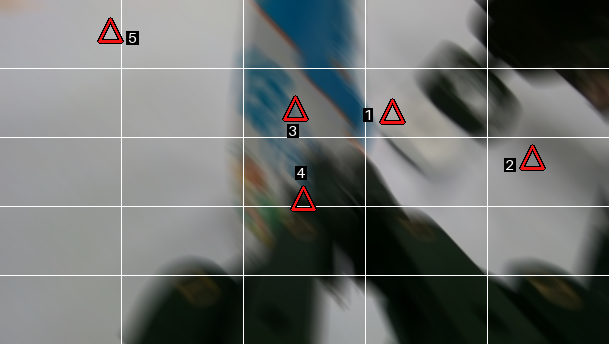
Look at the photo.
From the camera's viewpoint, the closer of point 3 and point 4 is point 4.
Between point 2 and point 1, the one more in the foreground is point 1.
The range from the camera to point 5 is 0.26 m.
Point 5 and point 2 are 0.47 m apart.
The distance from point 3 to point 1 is 0.21 m.
